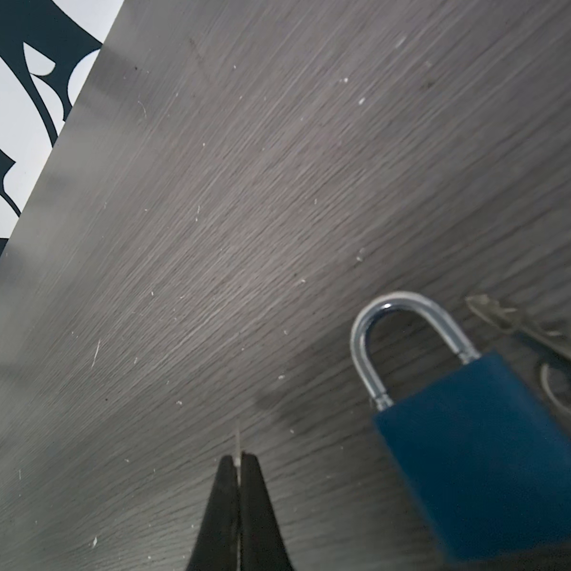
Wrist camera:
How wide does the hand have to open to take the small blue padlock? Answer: 0.036 m
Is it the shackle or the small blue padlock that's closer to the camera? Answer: the small blue padlock
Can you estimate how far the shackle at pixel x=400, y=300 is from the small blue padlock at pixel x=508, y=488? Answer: 0.050 m
